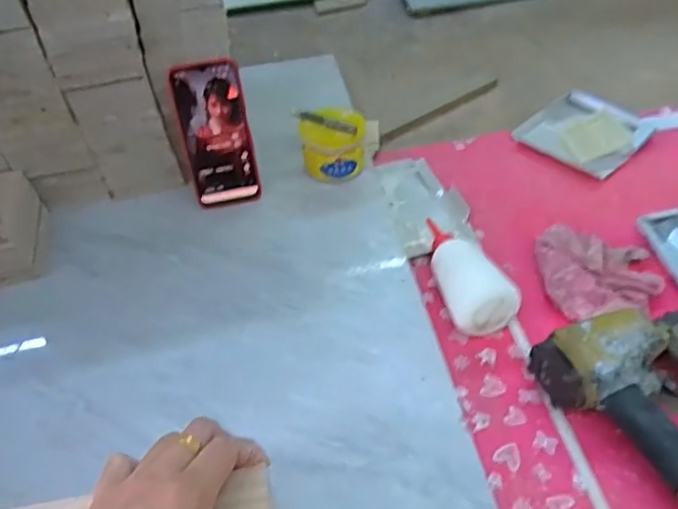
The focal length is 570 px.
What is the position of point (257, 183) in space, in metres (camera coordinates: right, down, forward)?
(-0.100, -0.086, 0.698)

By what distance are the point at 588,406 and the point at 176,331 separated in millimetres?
390

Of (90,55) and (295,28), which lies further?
(295,28)

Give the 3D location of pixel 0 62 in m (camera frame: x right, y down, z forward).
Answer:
(-0.329, -0.186, 0.550)

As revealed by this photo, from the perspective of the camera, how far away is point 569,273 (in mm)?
601

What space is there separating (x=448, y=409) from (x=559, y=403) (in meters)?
0.098

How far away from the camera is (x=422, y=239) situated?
0.667m

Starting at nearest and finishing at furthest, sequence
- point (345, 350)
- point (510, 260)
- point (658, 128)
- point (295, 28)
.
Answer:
1. point (345, 350)
2. point (510, 260)
3. point (658, 128)
4. point (295, 28)

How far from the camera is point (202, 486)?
0.302m

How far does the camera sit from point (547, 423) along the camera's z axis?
50.9 centimetres

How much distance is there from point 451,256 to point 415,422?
0.174 m

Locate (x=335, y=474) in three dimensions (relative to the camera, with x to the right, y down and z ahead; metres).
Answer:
(-0.003, 0.182, 0.472)

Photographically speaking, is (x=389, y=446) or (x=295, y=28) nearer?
(x=389, y=446)

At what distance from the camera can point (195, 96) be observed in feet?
2.058

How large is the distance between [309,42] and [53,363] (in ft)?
2.254

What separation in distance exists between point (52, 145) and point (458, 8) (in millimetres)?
743

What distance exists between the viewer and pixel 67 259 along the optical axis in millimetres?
645

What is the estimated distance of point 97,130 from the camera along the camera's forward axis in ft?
2.134

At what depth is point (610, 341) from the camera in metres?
0.494

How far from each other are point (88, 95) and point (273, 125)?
226 millimetres

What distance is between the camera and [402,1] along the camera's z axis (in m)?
1.053

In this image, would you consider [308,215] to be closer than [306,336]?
No

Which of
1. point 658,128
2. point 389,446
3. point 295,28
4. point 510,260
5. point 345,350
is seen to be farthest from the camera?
point 295,28
